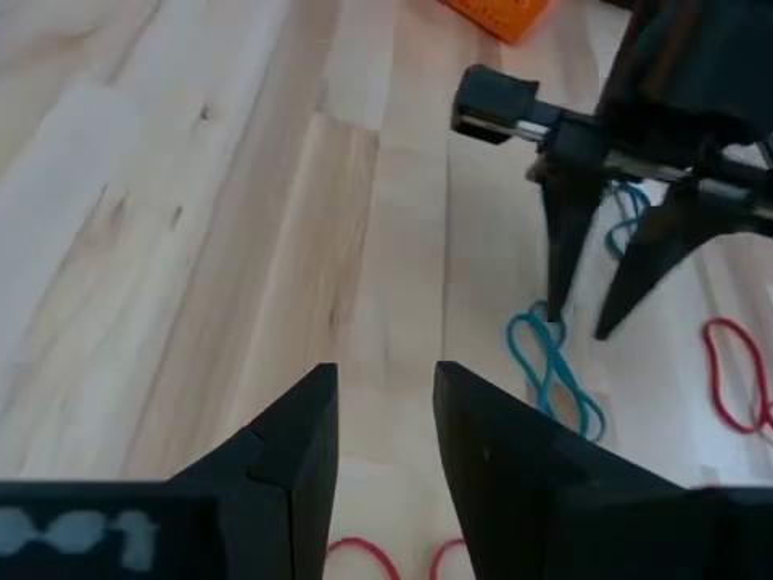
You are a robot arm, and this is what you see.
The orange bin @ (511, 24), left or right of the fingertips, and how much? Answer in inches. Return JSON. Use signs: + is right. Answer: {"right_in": 4.7}
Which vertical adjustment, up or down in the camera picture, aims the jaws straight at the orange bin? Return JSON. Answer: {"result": "up"}
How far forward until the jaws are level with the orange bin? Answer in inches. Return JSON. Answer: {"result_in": 14.3}
